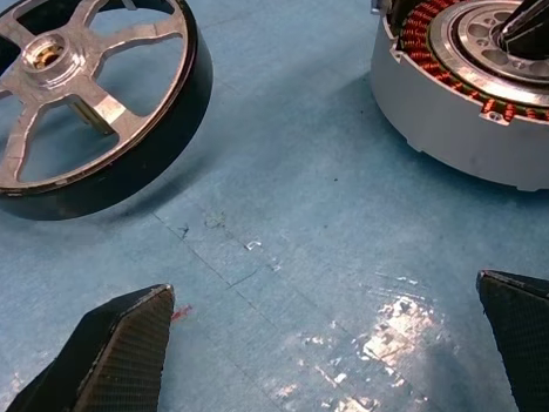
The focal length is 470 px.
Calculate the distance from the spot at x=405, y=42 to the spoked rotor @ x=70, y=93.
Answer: 97 millimetres
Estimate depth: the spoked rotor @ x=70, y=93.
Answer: 121 millimetres
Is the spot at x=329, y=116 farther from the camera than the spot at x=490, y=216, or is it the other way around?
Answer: the spot at x=329, y=116
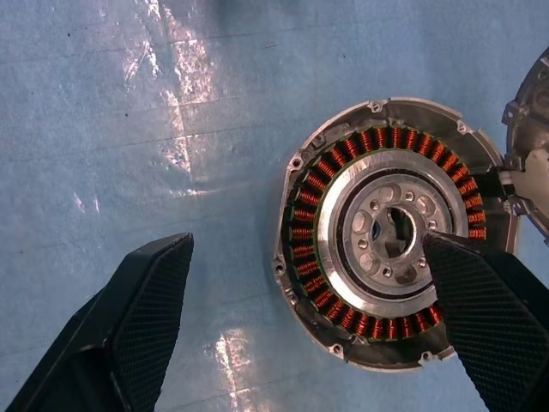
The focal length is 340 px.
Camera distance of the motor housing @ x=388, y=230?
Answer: 135 millimetres
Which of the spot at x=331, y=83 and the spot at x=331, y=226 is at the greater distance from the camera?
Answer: the spot at x=331, y=83
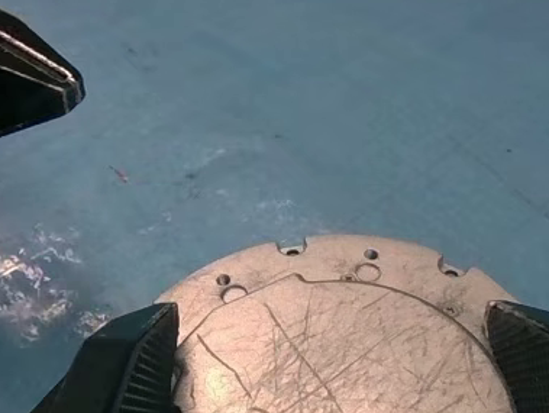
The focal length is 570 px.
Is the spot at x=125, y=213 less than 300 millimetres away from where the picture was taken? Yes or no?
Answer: yes
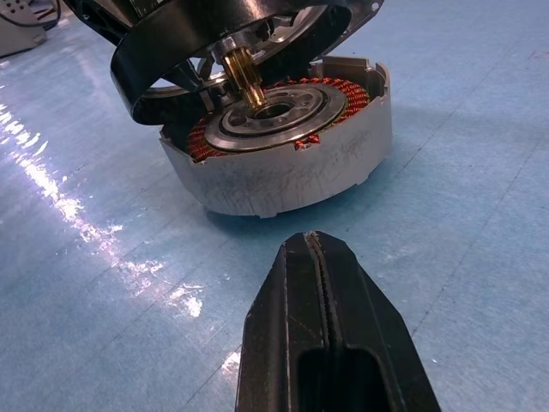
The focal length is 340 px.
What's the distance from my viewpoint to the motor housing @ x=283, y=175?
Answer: 118 millimetres
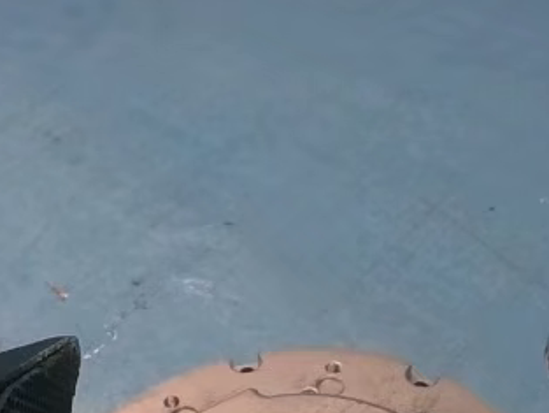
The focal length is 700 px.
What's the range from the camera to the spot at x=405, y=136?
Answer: 251 millimetres
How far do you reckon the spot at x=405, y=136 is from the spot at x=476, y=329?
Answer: 87 millimetres
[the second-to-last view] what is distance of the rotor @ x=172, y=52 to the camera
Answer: 94 millimetres
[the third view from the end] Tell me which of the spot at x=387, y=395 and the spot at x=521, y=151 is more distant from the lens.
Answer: the spot at x=521, y=151
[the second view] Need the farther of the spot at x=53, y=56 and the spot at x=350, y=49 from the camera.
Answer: the spot at x=350, y=49
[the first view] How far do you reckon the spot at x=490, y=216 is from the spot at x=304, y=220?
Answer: 54 millimetres
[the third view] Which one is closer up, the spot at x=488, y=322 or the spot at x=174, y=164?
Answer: the spot at x=488, y=322
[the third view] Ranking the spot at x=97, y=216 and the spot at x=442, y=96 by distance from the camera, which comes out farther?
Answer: the spot at x=442, y=96
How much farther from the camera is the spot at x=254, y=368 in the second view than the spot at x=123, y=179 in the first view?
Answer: 40 millimetres
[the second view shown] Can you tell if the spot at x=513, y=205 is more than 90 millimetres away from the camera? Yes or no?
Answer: yes
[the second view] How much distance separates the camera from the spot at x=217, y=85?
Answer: 145 millimetres
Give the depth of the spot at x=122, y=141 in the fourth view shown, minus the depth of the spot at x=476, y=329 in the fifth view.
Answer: 46 millimetres
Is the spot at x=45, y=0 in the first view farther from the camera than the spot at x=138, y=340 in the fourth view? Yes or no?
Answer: yes
